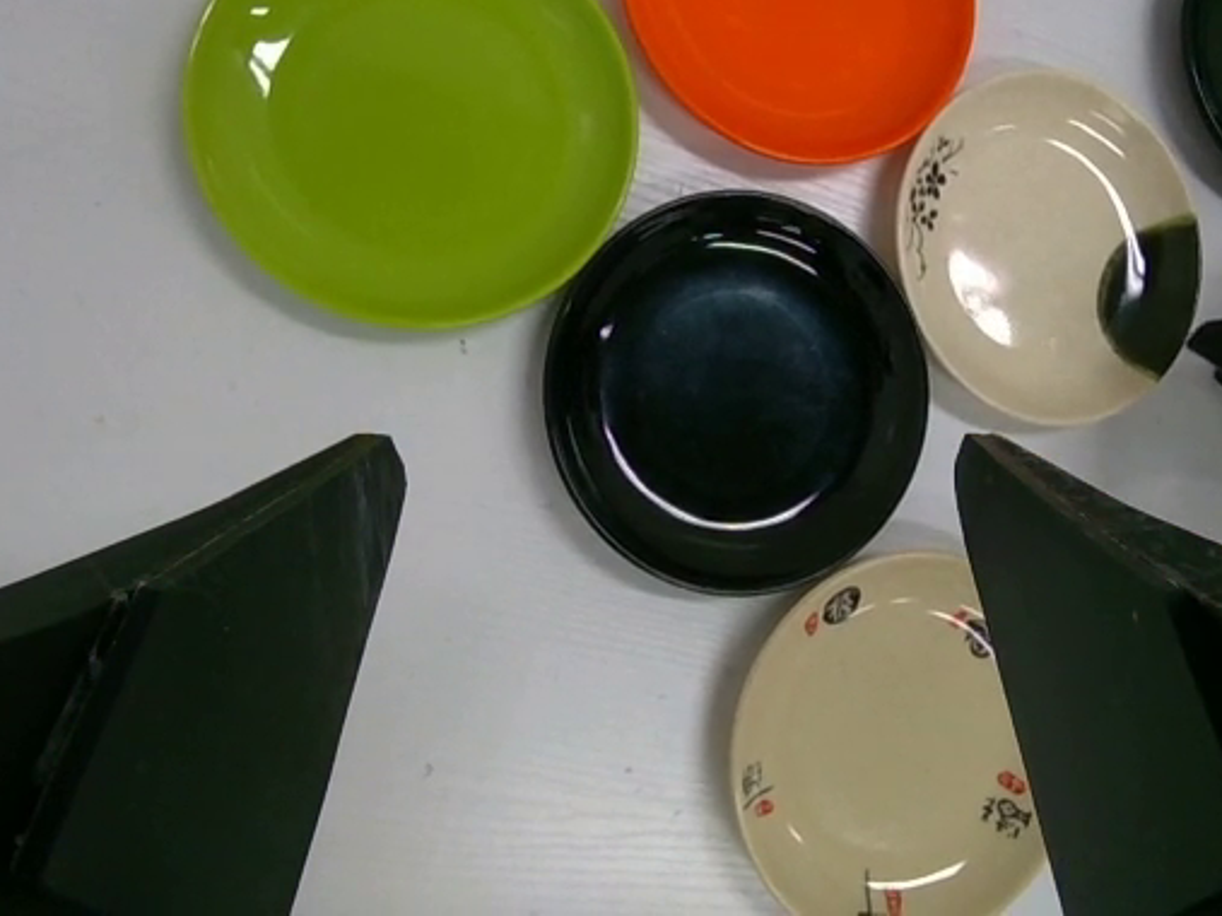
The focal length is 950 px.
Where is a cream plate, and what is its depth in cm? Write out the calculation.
Location: (1049, 247)
Edge pixels: (1049, 73), (1049, 423)
Span in pixels = 423 - 73 = 350 px
Actual span: about 15.3 cm
Distance from the camera = focal length * actual span / span in pixels = 950 * 15.3 / 350 = 41.5 cm
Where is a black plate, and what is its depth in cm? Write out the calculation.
Location: (738, 374)
Edge pixels: (736, 194), (736, 591)
Span in pixels = 591 - 194 = 397 px
Actual span: about 14.7 cm
Distance from the camera = focal length * actual span / span in pixels = 950 * 14.7 / 397 = 35.2 cm
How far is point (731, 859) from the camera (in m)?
0.35
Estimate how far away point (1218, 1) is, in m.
0.44
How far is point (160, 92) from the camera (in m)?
0.31
